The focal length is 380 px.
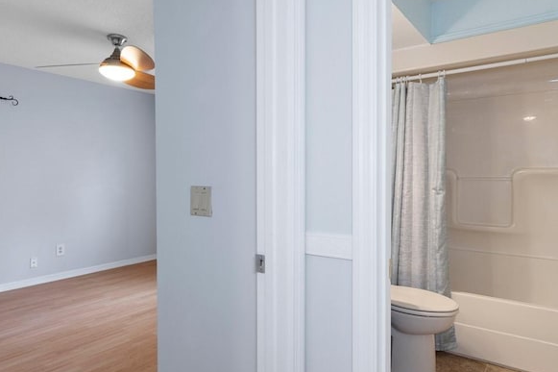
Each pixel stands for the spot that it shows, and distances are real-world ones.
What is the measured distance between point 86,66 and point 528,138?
4.23 metres

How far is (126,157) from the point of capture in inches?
200

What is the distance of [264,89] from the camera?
1.16 m

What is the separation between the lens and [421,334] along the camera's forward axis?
215cm

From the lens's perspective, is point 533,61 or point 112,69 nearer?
point 533,61

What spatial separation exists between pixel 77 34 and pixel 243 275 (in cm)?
289

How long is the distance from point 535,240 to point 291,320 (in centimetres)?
264

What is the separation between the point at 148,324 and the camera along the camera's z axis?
306 cm

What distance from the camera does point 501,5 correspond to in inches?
95.2

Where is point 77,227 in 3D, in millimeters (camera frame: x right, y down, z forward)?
(-2404, 492, 4532)

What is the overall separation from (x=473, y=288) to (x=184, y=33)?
299 centimetres

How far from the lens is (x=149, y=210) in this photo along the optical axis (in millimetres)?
5385

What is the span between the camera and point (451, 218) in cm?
326

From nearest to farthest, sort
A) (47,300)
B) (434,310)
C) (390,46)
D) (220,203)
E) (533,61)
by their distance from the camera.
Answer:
1. (390,46)
2. (220,203)
3. (434,310)
4. (533,61)
5. (47,300)

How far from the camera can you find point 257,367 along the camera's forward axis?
120cm

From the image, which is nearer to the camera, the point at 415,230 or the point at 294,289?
the point at 294,289

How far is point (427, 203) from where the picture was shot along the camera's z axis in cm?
258

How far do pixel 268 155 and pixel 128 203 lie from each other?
4.44m

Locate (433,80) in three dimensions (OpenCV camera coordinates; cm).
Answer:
(116, -79, 281)

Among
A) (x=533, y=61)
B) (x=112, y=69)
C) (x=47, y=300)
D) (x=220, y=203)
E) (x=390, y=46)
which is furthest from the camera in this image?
(x=47, y=300)

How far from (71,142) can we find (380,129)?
4.41 meters

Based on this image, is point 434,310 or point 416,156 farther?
point 416,156

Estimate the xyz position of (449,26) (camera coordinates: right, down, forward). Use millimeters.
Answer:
(1175, -1096, 2584)
